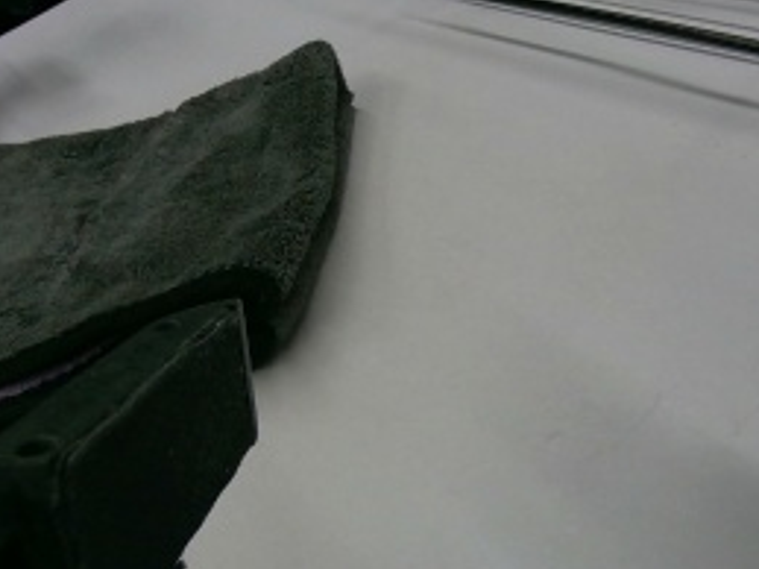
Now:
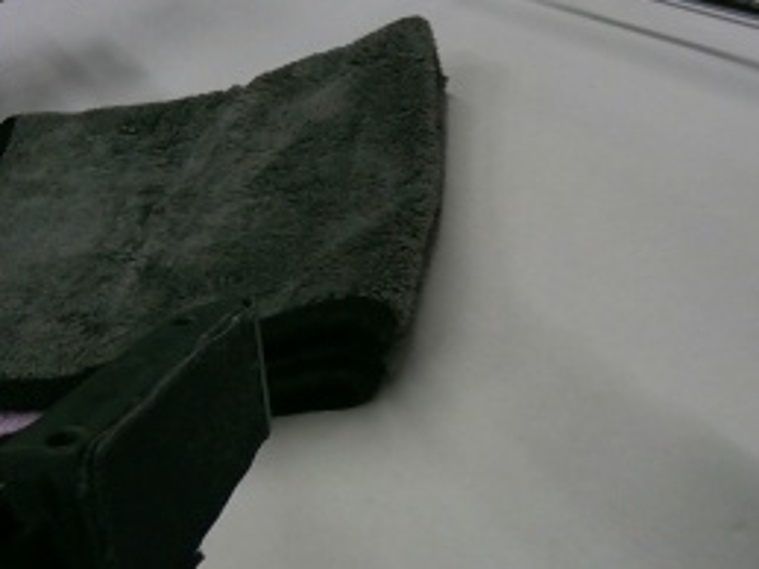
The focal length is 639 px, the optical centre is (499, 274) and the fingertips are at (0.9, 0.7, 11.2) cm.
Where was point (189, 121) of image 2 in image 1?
[124, 144]
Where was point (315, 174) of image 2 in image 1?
[226, 178]
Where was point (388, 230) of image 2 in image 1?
[276, 215]
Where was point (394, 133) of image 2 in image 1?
[295, 139]
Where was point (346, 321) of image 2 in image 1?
[229, 285]
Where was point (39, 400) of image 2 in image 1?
out of view
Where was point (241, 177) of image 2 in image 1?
[165, 186]
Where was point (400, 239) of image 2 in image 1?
[286, 222]
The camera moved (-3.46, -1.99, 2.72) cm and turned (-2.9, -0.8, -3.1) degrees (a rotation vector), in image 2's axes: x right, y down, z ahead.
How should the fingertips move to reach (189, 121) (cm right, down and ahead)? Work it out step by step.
In image 1: (124, 144)
Lens distortion: small
With the camera's turn undone = (124, 144) rotated by (2.9, 0.8, 3.1) degrees = (140, 91)
Shift in x = 140 - 189 = -49 px
Pixels from centre = 140 - 499 = -359 px
Depth = (focal length * move right - pixels from centre * move ahead) / shift = (639 * (-3.46) - (-359) * 2.72) / (-49) = (-2210.94 - (-976.48)) / (-49) = -1234.46 / (-49) = 25.2 cm
Right of the camera: about -12.3 cm
Down from the camera: about -6.1 cm
Offset = (right, down, depth) - fingertips = (-12.3, -6.1, 25.2) - (0.9, 0.7, 11.2) = (-13.2, -6.8, 14.0) cm
Between the fingers? no
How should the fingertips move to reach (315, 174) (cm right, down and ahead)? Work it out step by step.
In image 1: (226, 178)
Lens distortion: small
With the camera's turn undone = (226, 178) rotated by (2.9, 0.8, 3.1) degrees = (240, 131)
Shift in x = 240 - 315 = -75 px
Pixels from centre = 240 - 499 = -259 px
Depth = (focal length * move right - pixels from centre * move ahead) / shift = (639 * (-3.46) - (-259) * 2.72) / (-75) = (-2210.94 - (-704.48)) / (-75) = -1506.46 / (-75) = 20.1 cm
Right of the camera = (x - centre x) * depth / focal length = (315 - 499) * 20.1 / 639 = -5.8 cm
Down from the camera = (y - centre y) * depth / focal length = (174 - 274) * 20.1 / 639 = -3.1 cm
Offset = (right, down, depth) - fingertips = (-5.8, -3.1, 20.1) - (0.9, 0.7, 11.2) = (-6.7, -3.8, 8.9) cm
Between the fingers? no
